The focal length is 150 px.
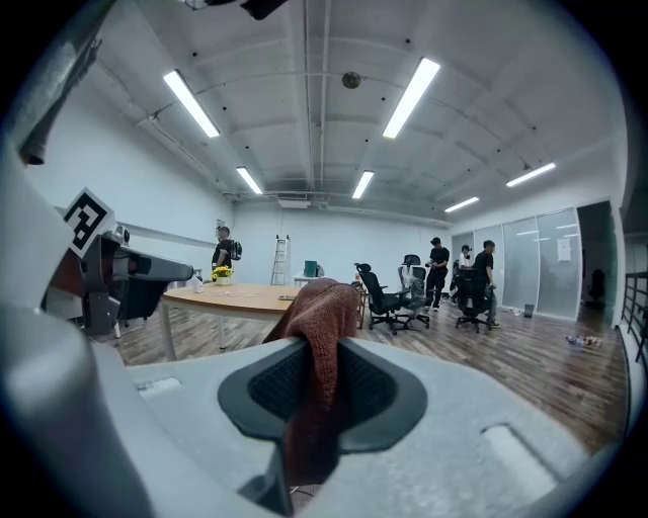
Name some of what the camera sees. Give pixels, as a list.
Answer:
- cloth (320, 309)

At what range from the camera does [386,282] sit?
15.450 feet

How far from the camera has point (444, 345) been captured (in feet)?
4.900

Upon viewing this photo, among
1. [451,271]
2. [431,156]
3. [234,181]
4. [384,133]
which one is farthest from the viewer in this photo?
[451,271]

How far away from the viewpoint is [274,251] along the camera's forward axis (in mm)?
4710

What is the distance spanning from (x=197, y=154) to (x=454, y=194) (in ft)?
23.437

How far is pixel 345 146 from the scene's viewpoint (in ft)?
9.400

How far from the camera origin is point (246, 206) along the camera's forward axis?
187.92 inches

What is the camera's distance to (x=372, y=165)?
11.385ft

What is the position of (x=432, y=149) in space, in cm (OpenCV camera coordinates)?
(238.9, -248.5, 252.3)

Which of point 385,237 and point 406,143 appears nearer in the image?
point 406,143

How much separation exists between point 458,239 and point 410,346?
4.862m

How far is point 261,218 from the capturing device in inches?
187.92

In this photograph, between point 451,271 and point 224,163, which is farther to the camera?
point 451,271

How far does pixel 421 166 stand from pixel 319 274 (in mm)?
3765

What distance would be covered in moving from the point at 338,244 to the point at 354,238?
56.2cm

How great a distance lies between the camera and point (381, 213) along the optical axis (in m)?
4.611

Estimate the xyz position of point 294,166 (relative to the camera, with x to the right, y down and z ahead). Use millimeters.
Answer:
(-773, -2347, 3402)
